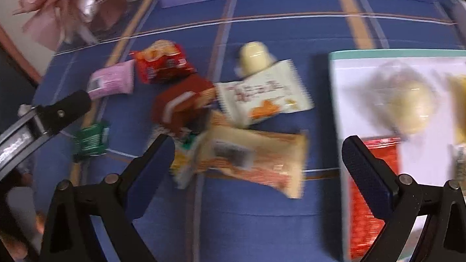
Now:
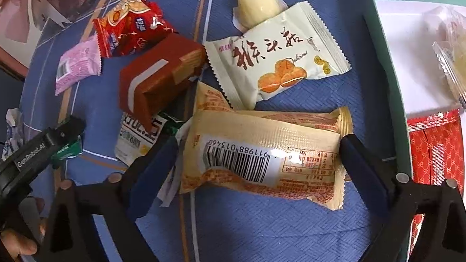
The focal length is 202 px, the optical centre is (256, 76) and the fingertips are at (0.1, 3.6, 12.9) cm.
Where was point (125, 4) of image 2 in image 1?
[160, 47]
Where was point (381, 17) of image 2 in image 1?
[338, 73]
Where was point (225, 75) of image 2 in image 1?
[229, 106]
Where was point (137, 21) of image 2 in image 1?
[168, 60]
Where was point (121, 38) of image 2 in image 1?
[157, 72]
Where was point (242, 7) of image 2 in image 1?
[243, 61]
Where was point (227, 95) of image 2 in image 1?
[230, 119]
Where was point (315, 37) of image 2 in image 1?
[290, 85]
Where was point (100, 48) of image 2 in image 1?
[136, 74]
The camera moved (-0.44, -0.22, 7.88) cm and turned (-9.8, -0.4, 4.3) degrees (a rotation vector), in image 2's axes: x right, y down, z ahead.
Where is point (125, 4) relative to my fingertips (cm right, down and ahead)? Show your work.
Same point in image 1: (160, 47)
Lens distortion: too large to triangulate
Depth ≈ 14.5 cm
Right of the camera ≈ -11.7 cm
Down from the camera ≈ -6.4 cm
From the fingertips = (right, down, depth) − fingertips = (-11.7, -6.4, 14.5) − (0.1, 3.6, 12.9) = (-11.8, -10.0, 1.6) cm
Between the fingers? no
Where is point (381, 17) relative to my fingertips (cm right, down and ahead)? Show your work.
Same point in image 1: (338, 73)
Lens distortion: too large to triangulate
Depth ≈ 14.3 cm
Right of the camera ≈ 10.7 cm
Down from the camera ≈ -5.0 cm
From the fingertips = (right, down, depth) − fingertips = (10.7, -5.0, 14.3) − (0.1, 3.6, 12.9) = (10.6, -8.6, 1.4) cm
Between the fingers? no
